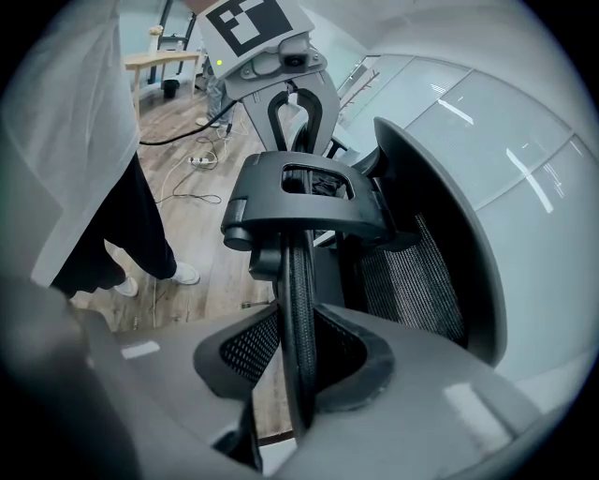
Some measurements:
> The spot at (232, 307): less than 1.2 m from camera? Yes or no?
Yes.
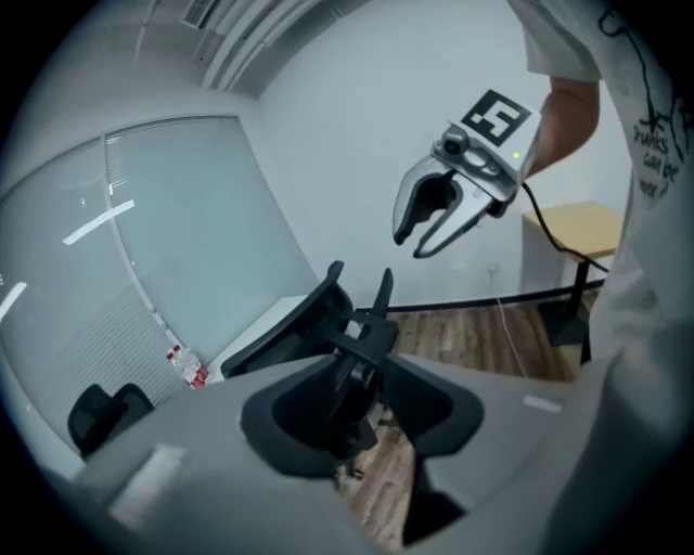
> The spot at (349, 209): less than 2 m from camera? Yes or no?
Yes.
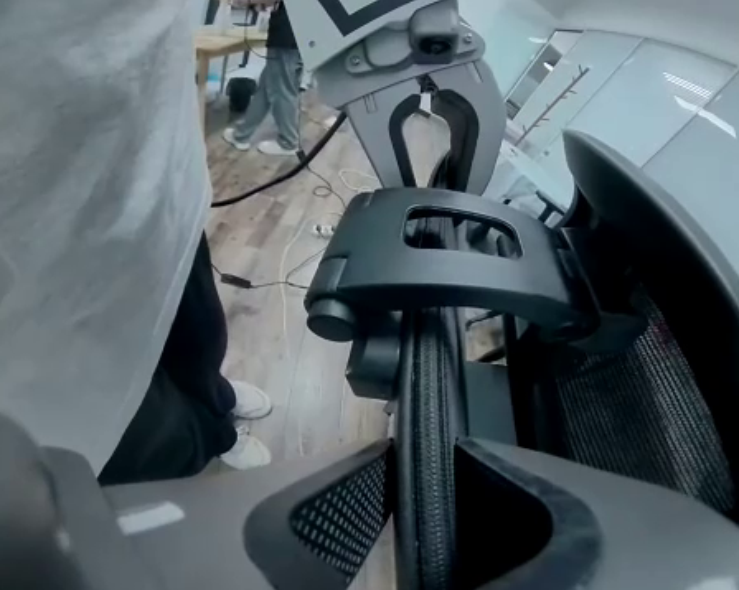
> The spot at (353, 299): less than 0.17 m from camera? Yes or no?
Yes.
